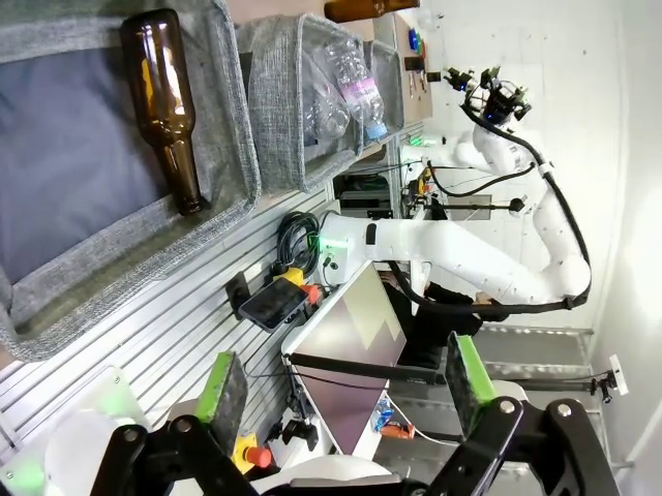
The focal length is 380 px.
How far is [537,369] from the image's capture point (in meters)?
3.28

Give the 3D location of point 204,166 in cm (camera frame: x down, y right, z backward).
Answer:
(-9.1, -13.3, -36.7)

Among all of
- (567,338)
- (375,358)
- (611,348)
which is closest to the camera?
(375,358)

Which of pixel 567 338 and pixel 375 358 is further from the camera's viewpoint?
pixel 567 338

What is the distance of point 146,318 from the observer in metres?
0.49

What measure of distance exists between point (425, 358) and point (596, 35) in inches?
124.44

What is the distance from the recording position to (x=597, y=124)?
260.9 cm

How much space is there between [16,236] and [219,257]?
1.506 ft

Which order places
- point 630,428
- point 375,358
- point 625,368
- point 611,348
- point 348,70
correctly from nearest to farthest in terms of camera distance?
point 348,70
point 375,358
point 630,428
point 625,368
point 611,348

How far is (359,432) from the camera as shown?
96.6cm

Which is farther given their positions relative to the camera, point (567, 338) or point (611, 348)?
point (567, 338)

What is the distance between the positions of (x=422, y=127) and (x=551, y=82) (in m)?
1.37

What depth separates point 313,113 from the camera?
2.012 feet

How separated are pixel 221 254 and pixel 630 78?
3541mm

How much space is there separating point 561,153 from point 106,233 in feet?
11.66

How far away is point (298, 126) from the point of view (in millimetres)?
398

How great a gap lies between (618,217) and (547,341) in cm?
154.1

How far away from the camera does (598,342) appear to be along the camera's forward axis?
10.633 ft

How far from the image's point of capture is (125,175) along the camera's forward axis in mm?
291

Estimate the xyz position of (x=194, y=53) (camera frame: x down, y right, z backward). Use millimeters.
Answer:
(-200, -137, -318)

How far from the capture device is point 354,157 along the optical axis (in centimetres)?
64.5

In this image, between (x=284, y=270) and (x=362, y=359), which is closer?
(x=284, y=270)

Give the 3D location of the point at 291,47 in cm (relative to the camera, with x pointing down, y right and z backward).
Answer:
(-22.2, -4.4, -35.8)
